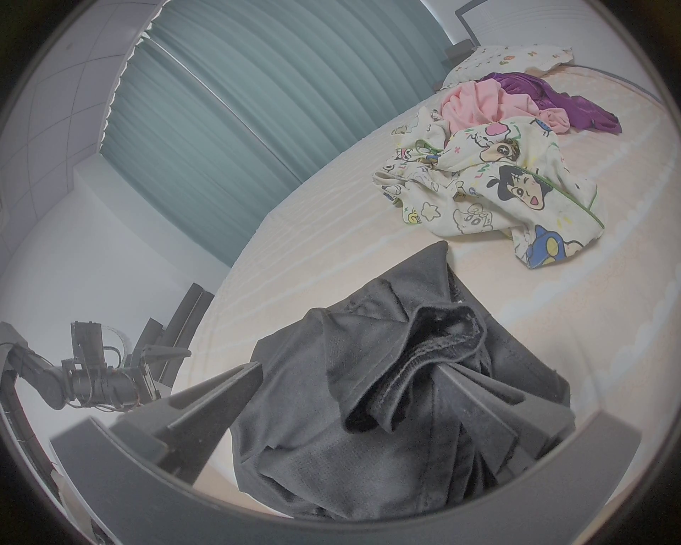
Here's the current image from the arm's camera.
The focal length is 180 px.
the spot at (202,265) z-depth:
202.1 centimeters
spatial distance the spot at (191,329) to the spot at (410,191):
236.8 centimeters
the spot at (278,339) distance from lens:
23.9 centimeters
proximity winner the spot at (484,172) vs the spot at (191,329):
The spot at (484,172)
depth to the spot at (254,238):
106.5 centimeters
